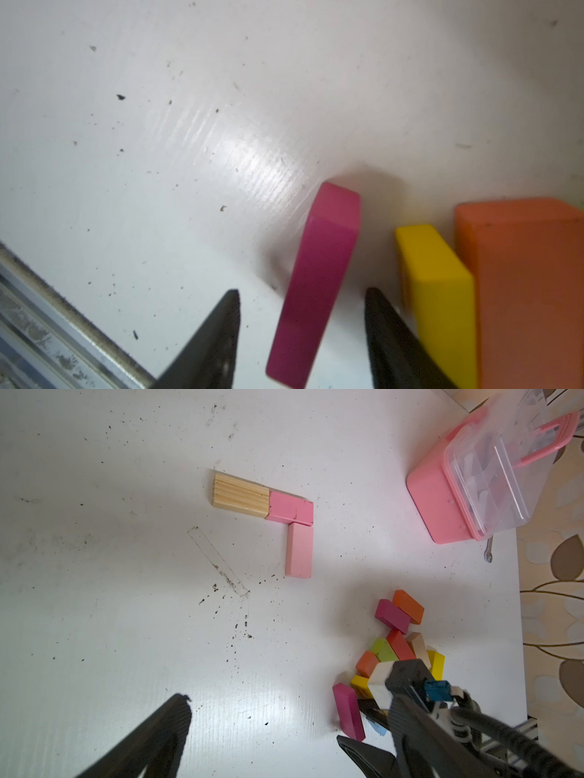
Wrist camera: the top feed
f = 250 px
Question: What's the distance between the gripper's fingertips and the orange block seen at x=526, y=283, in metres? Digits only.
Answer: 0.07

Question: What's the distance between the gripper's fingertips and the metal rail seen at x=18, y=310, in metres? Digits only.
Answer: 0.18

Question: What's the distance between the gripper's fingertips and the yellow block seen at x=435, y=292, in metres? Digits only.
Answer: 0.05

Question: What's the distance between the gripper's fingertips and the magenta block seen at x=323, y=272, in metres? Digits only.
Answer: 0.03

